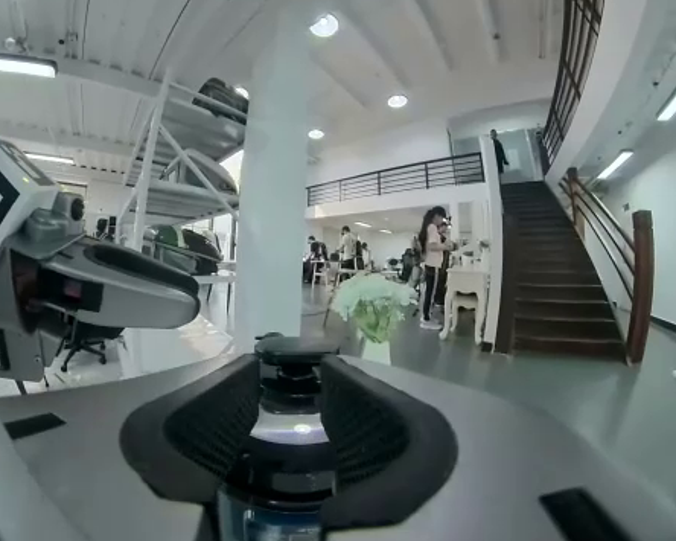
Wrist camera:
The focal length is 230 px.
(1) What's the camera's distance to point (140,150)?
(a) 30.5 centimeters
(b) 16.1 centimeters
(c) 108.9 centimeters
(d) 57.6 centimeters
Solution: (c)
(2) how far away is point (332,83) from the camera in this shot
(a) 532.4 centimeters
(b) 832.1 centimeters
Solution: (a)
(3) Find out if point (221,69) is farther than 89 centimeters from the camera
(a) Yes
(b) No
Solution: (a)
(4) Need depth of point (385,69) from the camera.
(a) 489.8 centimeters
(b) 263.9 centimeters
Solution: (a)
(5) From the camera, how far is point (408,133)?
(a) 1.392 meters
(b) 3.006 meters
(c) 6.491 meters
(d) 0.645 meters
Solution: (c)
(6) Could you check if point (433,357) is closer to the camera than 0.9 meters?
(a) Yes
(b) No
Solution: (b)
